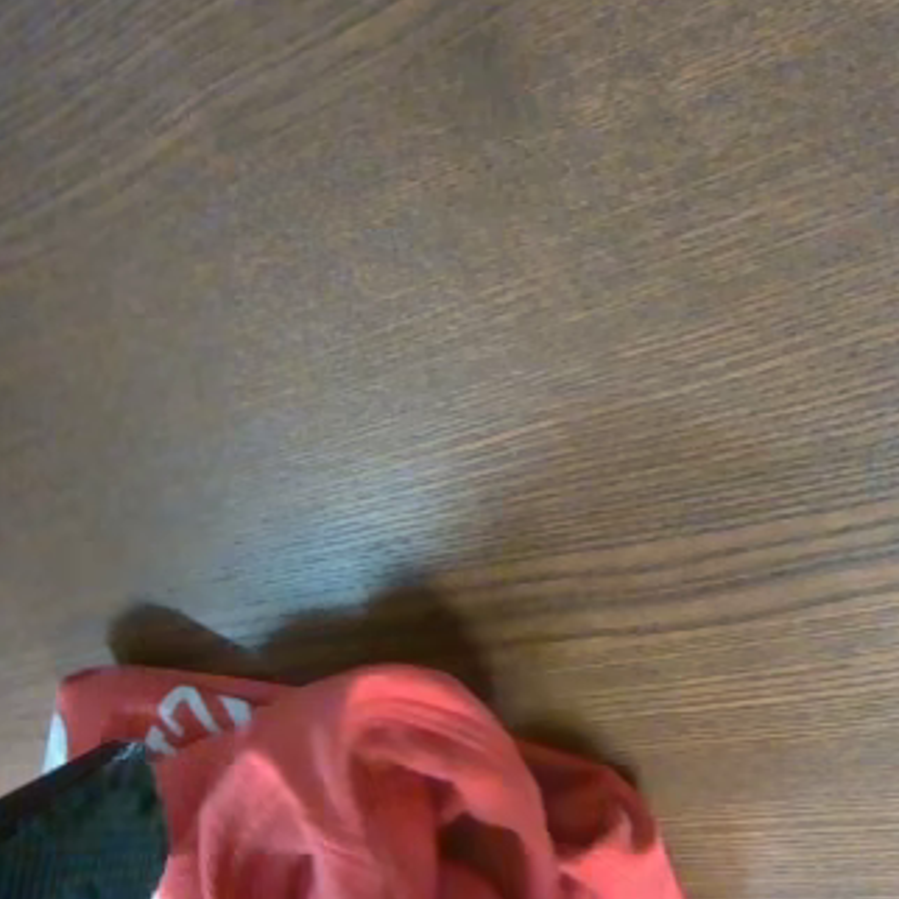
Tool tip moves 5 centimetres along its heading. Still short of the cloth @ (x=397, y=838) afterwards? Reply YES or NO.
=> YES.
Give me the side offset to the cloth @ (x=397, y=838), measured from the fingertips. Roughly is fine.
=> 5 centimetres to the left.
